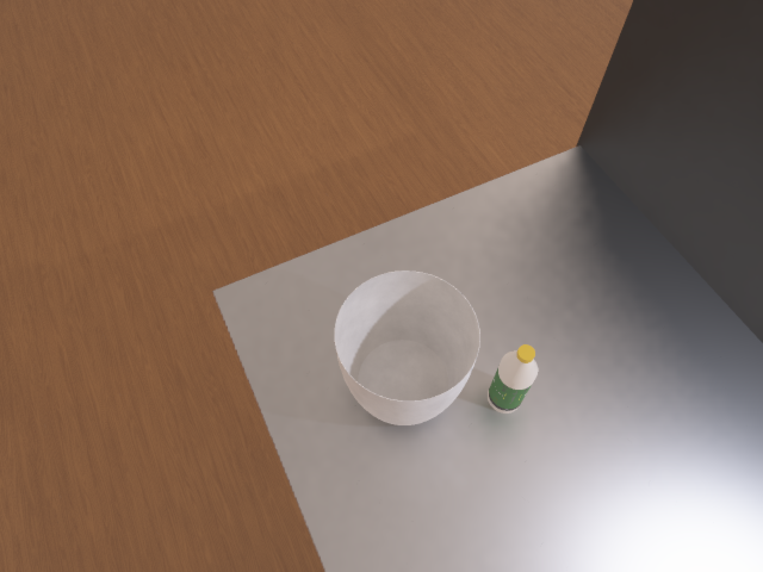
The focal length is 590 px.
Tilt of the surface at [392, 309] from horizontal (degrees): 81 degrees
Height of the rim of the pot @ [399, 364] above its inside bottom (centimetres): 22.2 cm
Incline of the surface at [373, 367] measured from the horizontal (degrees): 0 degrees
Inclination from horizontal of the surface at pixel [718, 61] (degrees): 90 degrees
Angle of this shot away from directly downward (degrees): 31 degrees
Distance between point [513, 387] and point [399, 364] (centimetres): 26.0 cm
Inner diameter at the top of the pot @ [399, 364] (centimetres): 25.2 cm
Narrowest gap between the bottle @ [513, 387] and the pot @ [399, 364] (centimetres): 5.0 cm
